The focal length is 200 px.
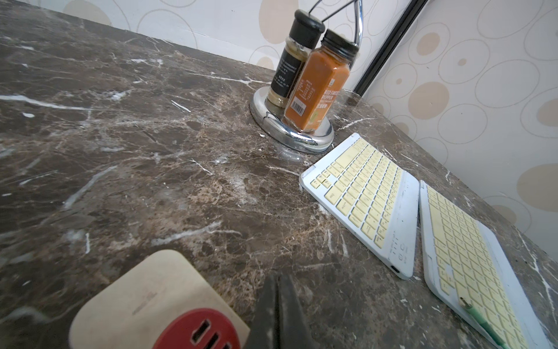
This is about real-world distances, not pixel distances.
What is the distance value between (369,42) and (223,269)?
0.76 meters

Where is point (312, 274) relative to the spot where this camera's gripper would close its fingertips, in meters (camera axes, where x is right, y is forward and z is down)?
(0.029, 0.064, 0.026)

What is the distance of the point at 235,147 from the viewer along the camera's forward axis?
8.92 inches

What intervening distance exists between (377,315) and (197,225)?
0.524 feet

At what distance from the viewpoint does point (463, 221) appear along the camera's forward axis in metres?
0.34

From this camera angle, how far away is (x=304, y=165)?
0.854ft

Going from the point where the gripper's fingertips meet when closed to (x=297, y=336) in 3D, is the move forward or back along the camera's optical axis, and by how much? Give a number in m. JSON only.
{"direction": "back", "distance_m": 0.034}

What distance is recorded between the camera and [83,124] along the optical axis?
0.541ft

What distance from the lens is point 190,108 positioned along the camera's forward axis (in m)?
0.24

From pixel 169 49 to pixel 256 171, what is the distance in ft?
0.88

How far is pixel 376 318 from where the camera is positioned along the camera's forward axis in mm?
157

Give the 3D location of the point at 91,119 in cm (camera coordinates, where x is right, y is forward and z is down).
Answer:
(-16.2, 17.1, -4.5)

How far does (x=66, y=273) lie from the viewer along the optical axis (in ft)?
0.33

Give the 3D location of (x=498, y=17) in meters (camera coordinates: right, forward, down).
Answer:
(0.554, 0.486, -0.366)

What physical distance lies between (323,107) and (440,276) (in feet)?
0.74

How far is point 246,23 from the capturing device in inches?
16.70

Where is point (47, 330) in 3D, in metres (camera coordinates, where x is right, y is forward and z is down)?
(-0.103, 0.087, 0.065)

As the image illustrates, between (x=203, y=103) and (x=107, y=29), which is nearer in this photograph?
(x=203, y=103)

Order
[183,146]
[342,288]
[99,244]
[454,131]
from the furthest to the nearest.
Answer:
[454,131] → [183,146] → [342,288] → [99,244]

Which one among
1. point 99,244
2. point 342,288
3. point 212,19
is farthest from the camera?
point 212,19

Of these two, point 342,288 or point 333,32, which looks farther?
point 333,32

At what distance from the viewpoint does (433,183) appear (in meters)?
0.41

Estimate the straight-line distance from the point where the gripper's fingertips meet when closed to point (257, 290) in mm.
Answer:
48

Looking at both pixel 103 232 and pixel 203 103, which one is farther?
pixel 203 103

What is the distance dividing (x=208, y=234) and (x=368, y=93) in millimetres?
797

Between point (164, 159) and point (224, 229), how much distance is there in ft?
0.27

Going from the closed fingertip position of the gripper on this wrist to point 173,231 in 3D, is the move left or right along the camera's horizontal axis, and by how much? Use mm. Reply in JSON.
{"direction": "left", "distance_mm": 73}
